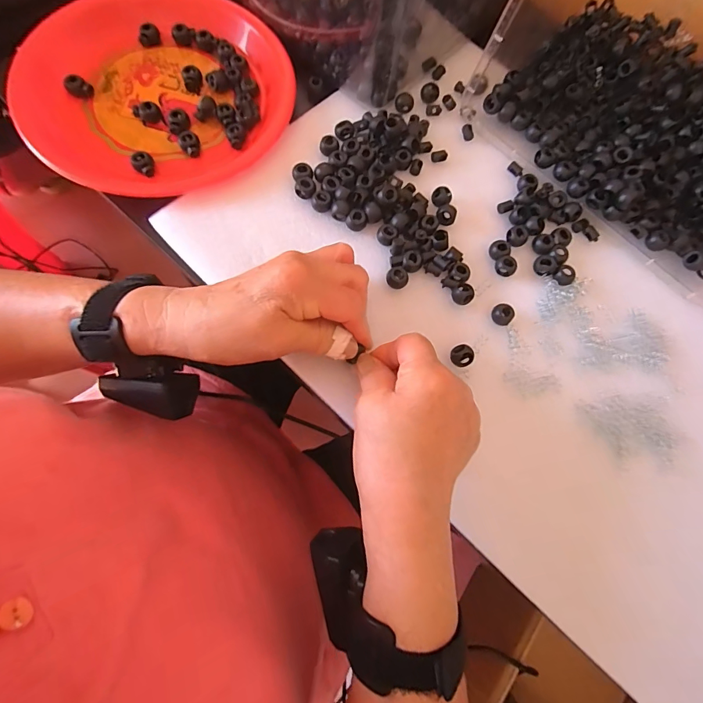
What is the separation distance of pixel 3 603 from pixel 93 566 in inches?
1.34

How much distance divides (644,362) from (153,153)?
45.1 cm

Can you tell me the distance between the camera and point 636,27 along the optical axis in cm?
35.8

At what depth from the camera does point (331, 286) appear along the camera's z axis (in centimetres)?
26.0

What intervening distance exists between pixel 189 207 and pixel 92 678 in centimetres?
29.7

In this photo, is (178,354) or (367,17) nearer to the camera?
(178,354)

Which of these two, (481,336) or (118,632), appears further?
(481,336)

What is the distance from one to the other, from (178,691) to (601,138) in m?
0.496

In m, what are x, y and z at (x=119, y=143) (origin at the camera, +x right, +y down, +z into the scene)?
(-0.203, -0.183, 0.355)

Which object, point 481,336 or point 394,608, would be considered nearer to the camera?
point 394,608

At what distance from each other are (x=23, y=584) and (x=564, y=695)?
70.4 cm

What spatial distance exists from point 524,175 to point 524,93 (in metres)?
0.075

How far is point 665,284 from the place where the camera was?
0.347 meters

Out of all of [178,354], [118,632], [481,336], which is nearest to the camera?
[118,632]

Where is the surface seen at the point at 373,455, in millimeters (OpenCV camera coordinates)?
(12, 56, 224)

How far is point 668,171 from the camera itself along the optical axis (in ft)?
1.158

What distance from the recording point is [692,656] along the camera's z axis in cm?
25.8

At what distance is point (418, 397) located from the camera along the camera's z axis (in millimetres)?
223

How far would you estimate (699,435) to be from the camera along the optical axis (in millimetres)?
311

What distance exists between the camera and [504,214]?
35.8 cm

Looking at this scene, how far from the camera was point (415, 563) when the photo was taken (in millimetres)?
209

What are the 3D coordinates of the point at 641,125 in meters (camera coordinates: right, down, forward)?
(0.268, -0.210, 0.364)

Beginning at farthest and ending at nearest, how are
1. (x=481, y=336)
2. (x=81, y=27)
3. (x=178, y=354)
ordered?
(x=81, y=27), (x=481, y=336), (x=178, y=354)
